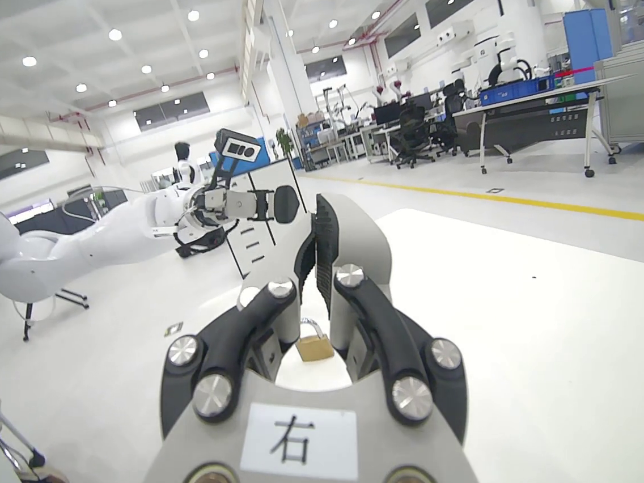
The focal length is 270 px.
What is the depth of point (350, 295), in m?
0.083
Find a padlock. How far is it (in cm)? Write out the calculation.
Location: (317, 347)
Endpoints: (296, 347), (324, 334)
Apparent span = √((324 - 296)² + (347 - 334)²) = 31 px
True span ≈ 4.1 cm
Distance from the camera = focal length × true span / apparent span = 270 × 4.1 / 31 = 35.7 cm
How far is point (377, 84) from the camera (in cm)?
677.7
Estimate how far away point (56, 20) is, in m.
3.245
